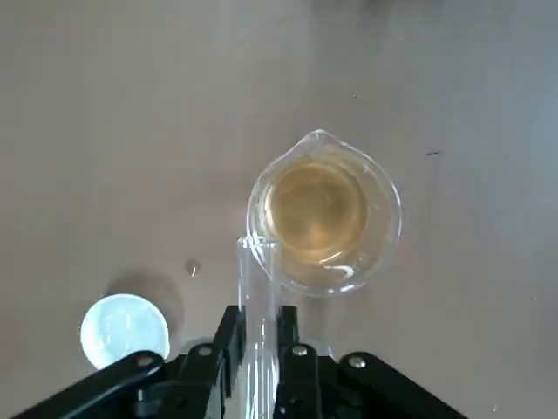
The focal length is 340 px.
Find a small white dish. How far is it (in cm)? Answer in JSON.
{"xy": [123, 325], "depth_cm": 25.7}
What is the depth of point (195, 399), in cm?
8.0
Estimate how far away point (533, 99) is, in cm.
25.6
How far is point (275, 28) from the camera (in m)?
0.250
